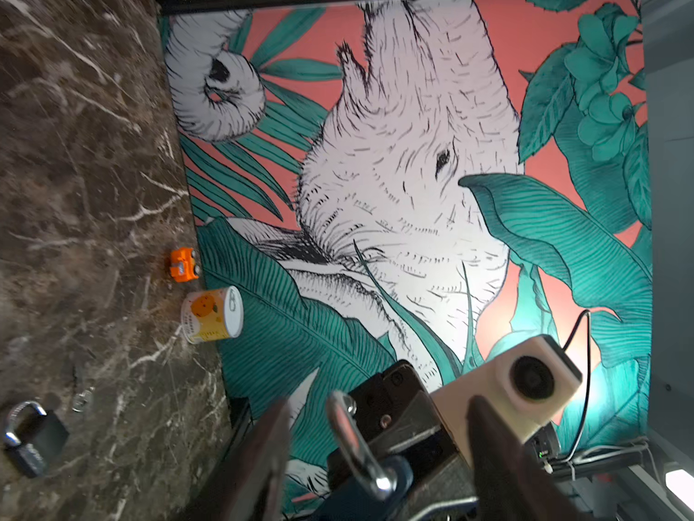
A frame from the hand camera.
The distance separating the black padlock from the fingertips is 0.30 m.
Seen from the wrist camera, the can is offset from the fingertips by 0.24 m to the left.
Horizontally, the orange toy car is offset from the gripper to the left.
